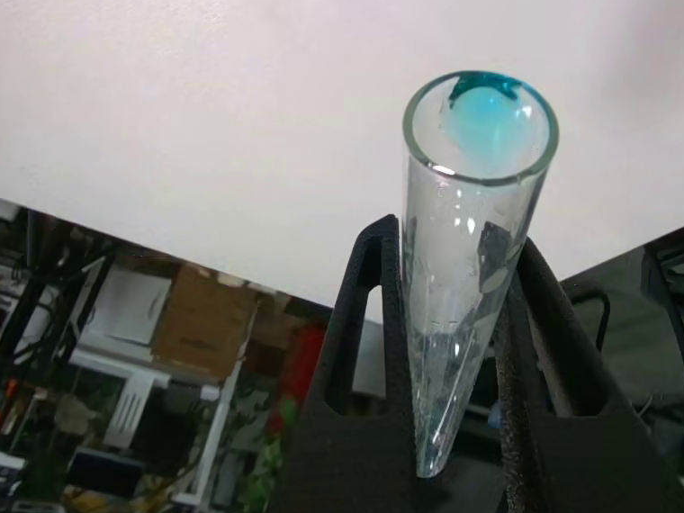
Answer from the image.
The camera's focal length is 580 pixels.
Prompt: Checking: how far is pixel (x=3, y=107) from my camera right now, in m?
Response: 0.352 metres

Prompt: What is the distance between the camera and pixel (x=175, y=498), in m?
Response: 2.728 metres

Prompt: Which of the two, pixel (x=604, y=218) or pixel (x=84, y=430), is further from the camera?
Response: pixel (x=84, y=430)

